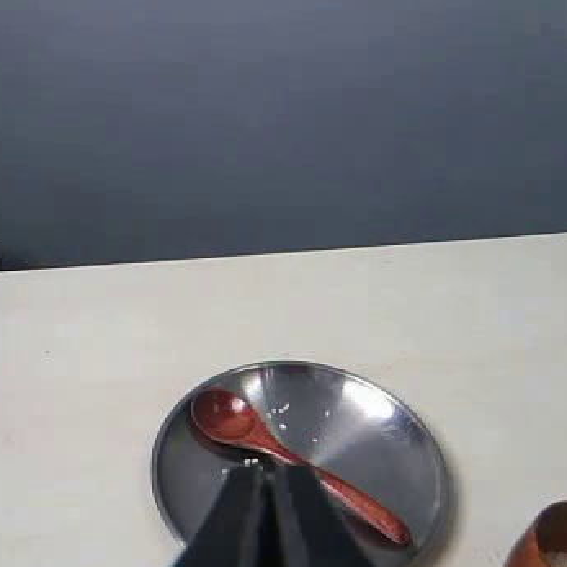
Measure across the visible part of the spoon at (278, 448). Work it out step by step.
True span: about 16.4 cm
Edge pixels: (193, 400), (396, 515)
Apparent span = sqrt((396 - 193)^2 + (515 - 400)^2) = 233 px
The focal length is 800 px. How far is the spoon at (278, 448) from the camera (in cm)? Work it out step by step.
Distance from the camera = focal length * true span / apparent span = 800 * 16.4 / 233 = 56.3 cm
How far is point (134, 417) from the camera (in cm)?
59.2
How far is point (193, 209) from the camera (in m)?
1.08
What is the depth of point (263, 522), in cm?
9.7
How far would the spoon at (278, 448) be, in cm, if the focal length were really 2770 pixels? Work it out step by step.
Distance from the camera = focal length * true span / apparent span = 2770 * 16.4 / 233 = 195.0 cm
